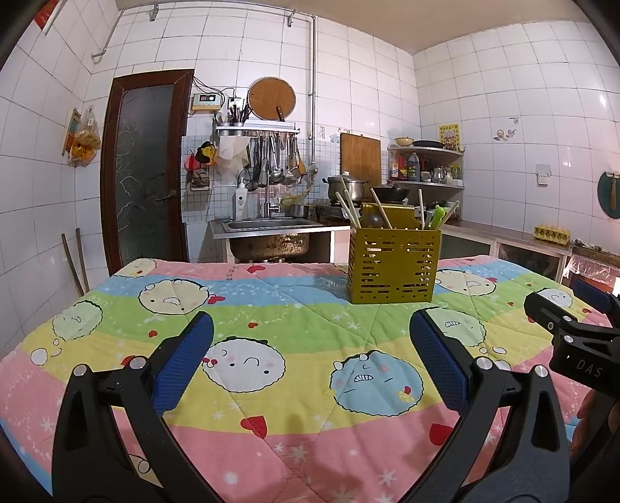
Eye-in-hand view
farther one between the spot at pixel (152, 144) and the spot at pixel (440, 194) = spot at pixel (440, 194)
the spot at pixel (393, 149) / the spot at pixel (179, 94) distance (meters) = 1.9
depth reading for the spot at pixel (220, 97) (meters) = 1.3
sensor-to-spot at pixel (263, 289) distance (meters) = 0.4
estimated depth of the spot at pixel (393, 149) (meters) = 2.1
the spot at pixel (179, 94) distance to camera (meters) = 1.2
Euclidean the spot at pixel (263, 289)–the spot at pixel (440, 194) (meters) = 2.3
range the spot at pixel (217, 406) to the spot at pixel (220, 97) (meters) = 1.7
